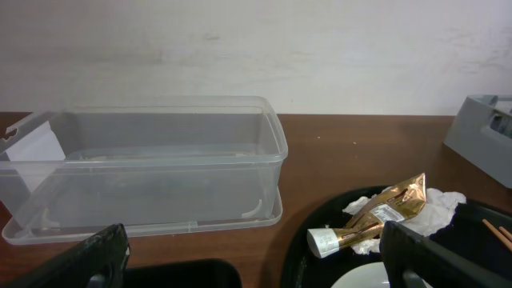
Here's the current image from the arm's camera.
- How far must the fingertips go to be at the gold-brown wrapper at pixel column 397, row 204 (inches)?
= 10.5
